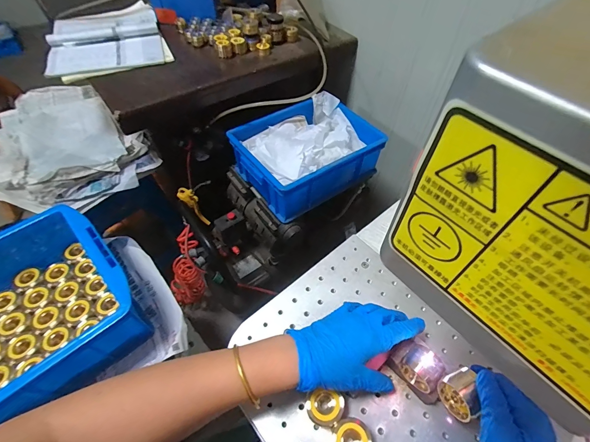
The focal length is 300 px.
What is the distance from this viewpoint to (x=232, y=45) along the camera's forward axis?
768 mm

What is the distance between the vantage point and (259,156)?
74.2cm

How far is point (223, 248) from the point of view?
865mm

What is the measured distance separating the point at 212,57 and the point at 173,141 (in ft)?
0.778

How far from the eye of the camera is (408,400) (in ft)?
1.144

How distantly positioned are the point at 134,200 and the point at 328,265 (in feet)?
2.451

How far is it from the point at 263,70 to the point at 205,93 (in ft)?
0.543

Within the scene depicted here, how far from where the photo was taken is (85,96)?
90.7 centimetres

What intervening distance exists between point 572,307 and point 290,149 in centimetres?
77.9

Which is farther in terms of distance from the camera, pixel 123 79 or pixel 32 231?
pixel 123 79

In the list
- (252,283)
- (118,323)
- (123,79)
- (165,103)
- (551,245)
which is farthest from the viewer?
(252,283)

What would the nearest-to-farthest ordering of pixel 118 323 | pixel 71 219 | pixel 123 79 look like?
pixel 118 323
pixel 71 219
pixel 123 79

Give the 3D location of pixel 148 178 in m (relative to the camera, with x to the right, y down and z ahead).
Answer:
(-0.438, -0.128, 0.930)

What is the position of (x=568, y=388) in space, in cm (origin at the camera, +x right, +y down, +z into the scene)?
(8.6, 5.3, 9.2)

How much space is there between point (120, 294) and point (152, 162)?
0.510m

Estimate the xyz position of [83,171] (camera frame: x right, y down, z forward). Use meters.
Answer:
(-0.494, -0.117, 0.733)

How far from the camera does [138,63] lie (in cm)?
75.3

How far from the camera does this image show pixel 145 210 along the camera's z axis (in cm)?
100.1

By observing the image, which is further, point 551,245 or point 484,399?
point 484,399

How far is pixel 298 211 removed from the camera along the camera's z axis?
2.428ft

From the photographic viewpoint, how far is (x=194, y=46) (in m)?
0.801

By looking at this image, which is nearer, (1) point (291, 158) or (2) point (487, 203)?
(2) point (487, 203)

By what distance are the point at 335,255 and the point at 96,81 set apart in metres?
0.697
